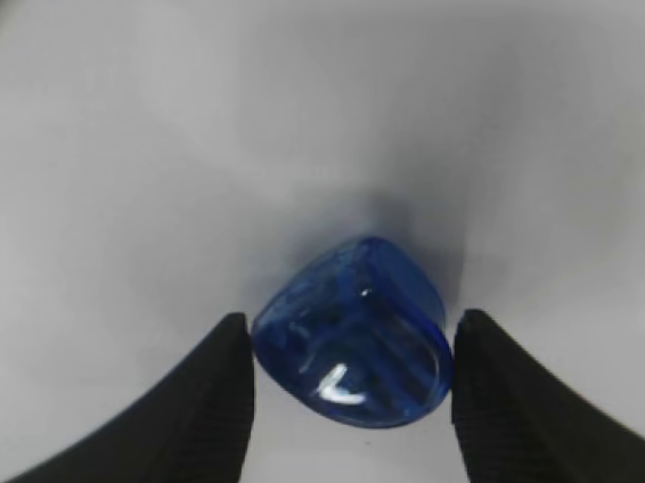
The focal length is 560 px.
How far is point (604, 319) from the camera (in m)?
0.132
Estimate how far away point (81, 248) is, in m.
0.124
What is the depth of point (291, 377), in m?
0.117
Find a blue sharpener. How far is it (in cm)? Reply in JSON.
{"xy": [353, 348], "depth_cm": 11.6}
